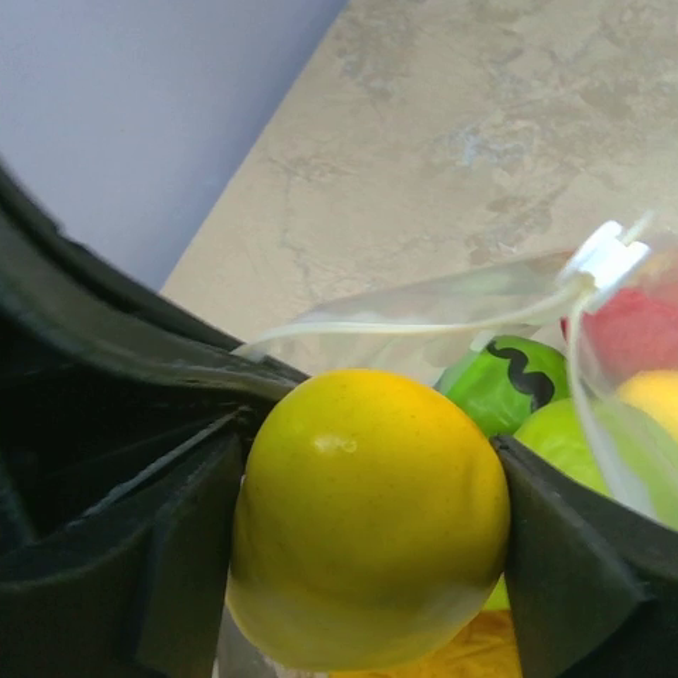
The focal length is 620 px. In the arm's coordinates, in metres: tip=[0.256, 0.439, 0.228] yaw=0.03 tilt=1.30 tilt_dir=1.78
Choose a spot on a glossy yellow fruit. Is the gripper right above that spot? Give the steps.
Glossy yellow fruit: at (373, 497)
Spot straight below the gripper: (366, 456)
Error right in the image ≈ 0.020 m
Error up in the image ≈ -0.017 m
Image right, in the arm's axes = (cos(yaw), sin(yaw)) = (cos(0.03), sin(0.03)) = (1.000, 0.030)
Image up, in the arm's axes = (-sin(yaw), cos(yaw)) = (-0.030, 1.000)
Move = error right × image right + error up × image up = 0.020 × (1.000, 0.030) + (-0.017) × (-0.030, 1.000) = (0.021, -0.016) m
New position = tip + move = (0.256, 0.439) + (0.021, -0.016) = (0.277, 0.423) m
Length of the move = √(0.021² + (-0.016)²) = 0.026 m
Lined up (within 0.02 m)? 0.026 ≥ 0.02, so no
